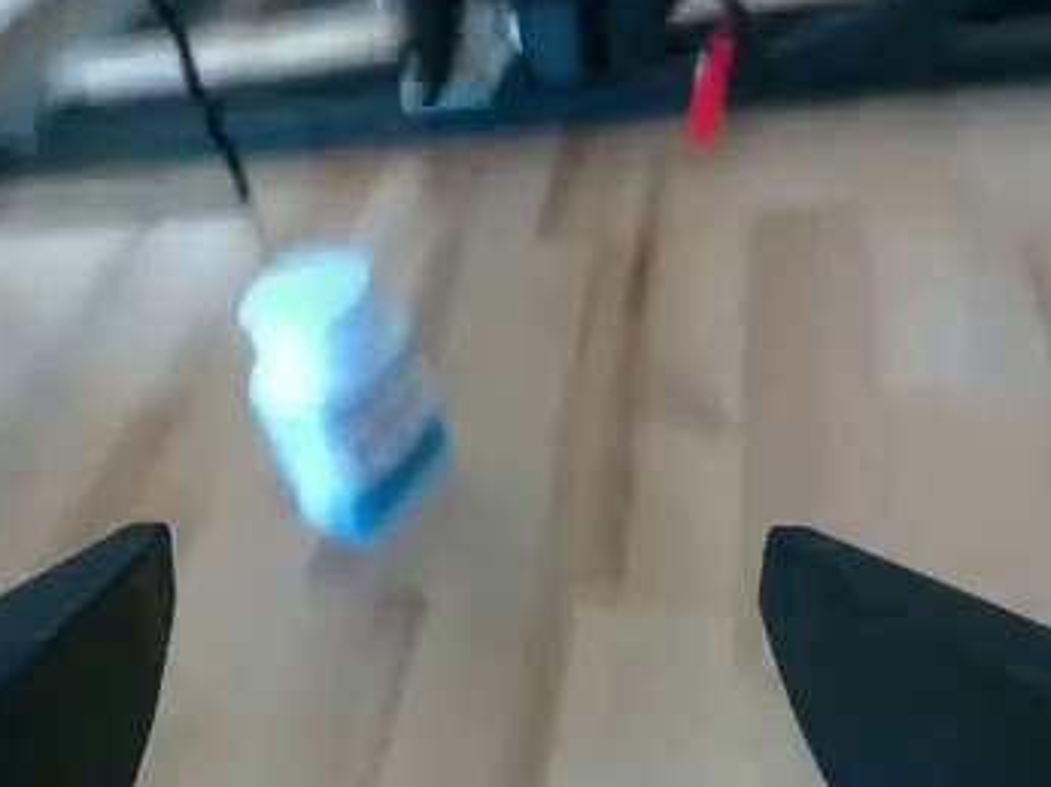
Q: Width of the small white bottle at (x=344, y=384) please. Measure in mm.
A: 53
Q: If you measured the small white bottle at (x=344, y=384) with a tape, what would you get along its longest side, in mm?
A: 91
